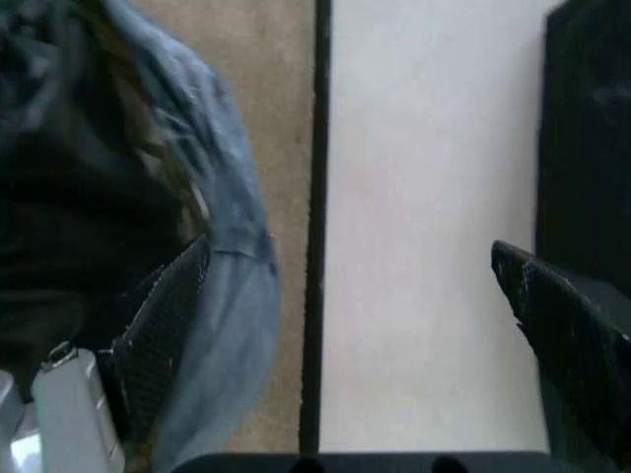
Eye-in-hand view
[INFO] camera-nearest of the spot at (474, 242) and the spot at (311, 349): the spot at (474, 242)
[INFO] 3D distance between the spot at (248, 39) and the spot at (474, 242): 46.7 cm
[INFO] larger camera distance the spot at (468, 228) or the spot at (343, 303): the spot at (343, 303)
[INFO] depth of the spot at (327, 286): 54.0 cm
[INFO] the spot at (353, 144) distance from viewpoint: 51.5 cm
[INFO] the spot at (248, 39) depth value: 57.7 cm
